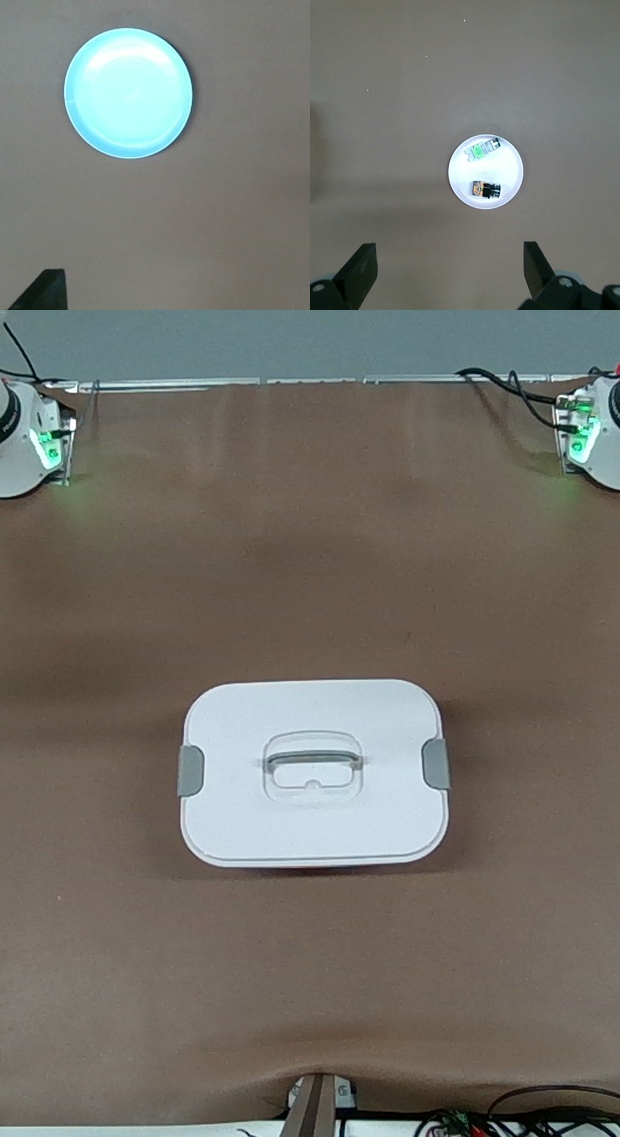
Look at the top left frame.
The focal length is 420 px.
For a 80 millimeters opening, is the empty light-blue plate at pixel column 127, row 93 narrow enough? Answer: no
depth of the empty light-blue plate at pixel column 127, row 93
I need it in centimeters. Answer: It's 61.4 centimeters away.
